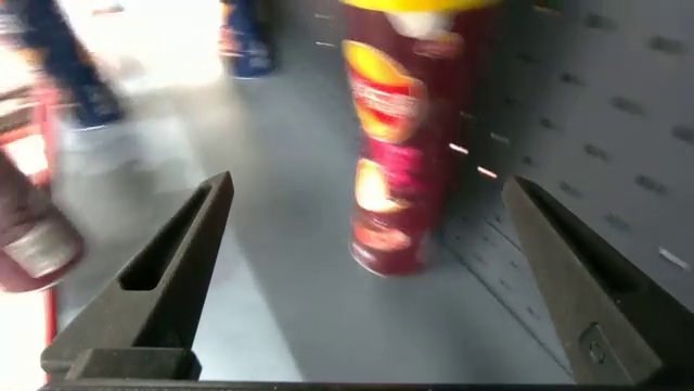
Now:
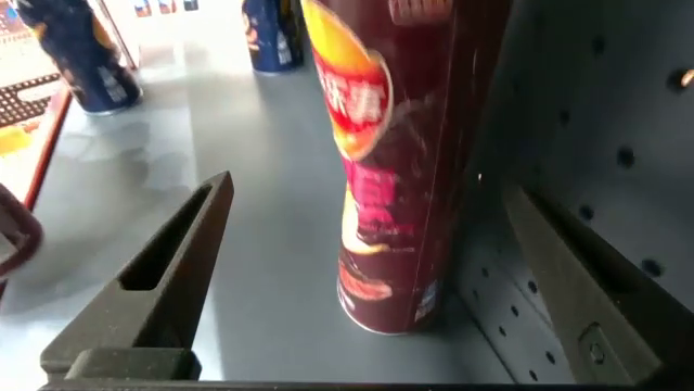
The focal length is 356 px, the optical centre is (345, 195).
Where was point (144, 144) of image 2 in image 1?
[142, 154]
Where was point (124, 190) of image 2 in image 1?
[137, 197]
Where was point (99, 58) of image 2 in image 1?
[83, 76]
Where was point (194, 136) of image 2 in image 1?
[190, 142]
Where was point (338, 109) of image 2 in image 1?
[376, 109]
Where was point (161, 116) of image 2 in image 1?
[151, 126]
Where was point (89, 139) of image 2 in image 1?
[84, 154]
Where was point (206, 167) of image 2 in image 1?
[209, 168]
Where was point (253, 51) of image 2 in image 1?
[227, 58]
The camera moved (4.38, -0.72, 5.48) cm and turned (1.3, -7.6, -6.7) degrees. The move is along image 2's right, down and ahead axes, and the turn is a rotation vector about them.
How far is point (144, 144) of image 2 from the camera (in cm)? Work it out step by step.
Match in image 1: (142, 154)
Lens distortion: small
Without the rotation = (142, 154) rotated by (-1.3, 7.6, 6.7) degrees = (206, 145)
Disparity in x = 206 − 144 = 62 px
Pixels from centre = 206 − 345 = -139 px
Depth = (focal length × move right − pixels from centre × move ahead) ÷ disparity = (356 × 4.38 − (-139) × 5.48) ÷ 62 = (1559.28 − (-761.72)) ÷ 62 = 2321 ÷ 62 = 37.4 cm
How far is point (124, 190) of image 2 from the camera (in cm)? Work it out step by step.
Match in image 1: (137, 197)
Lens distortion: small
Without the rotation = (137, 197) rotated by (-1.3, 7.6, 6.7) degrees = (197, 185)
Disparity in x = 197 − 124 = 73 px
Pixels from centre = 197 − 345 = -148 px
Depth = (focal length × move right − pixels from centre × move ahead) ÷ disparity = (356 × 4.38 − (-148) × 5.48) ÷ 73 = (1559.28 − (-811.04)) ÷ 73 = 2370.32 ÷ 73 = 32.5 cm
